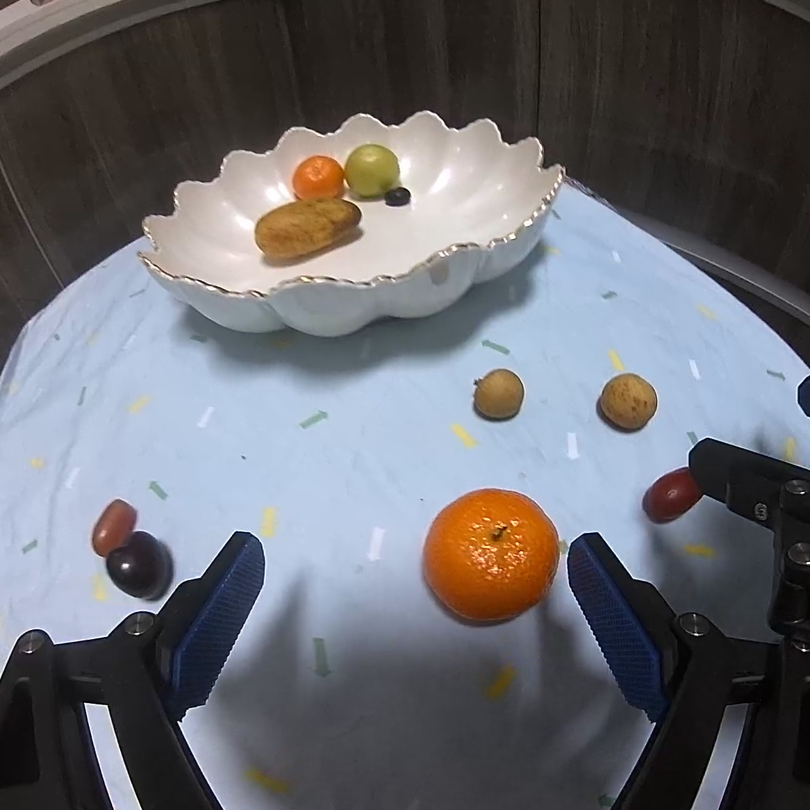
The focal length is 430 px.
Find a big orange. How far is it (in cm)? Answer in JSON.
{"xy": [490, 553], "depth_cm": 12.7}
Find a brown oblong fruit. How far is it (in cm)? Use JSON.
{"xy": [308, 226], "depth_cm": 26.2}
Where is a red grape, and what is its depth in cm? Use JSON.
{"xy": [112, 525], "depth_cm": 16.3}
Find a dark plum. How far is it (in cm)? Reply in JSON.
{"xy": [139, 564], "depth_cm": 14.4}
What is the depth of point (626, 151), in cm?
35.9
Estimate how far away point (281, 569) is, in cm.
16.2
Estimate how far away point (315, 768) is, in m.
0.11
